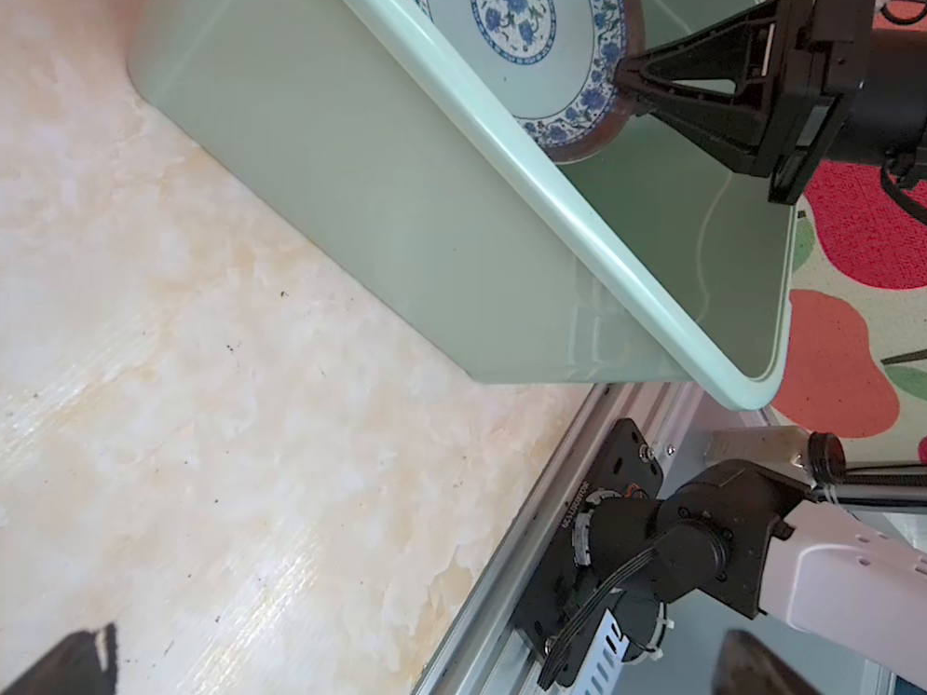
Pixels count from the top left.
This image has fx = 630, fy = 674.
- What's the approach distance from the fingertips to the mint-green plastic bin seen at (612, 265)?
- 0.170 m
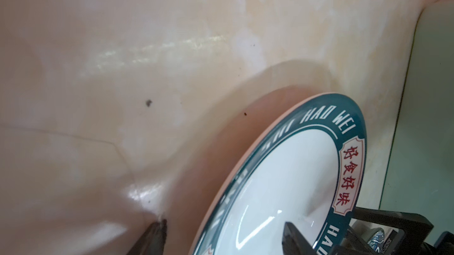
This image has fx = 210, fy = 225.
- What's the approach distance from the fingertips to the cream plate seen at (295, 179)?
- 0.050 m
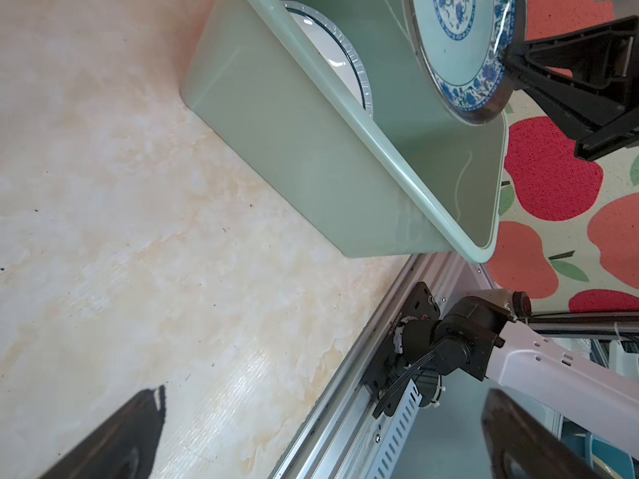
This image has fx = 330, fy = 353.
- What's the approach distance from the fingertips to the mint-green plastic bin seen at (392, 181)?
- 0.208 m
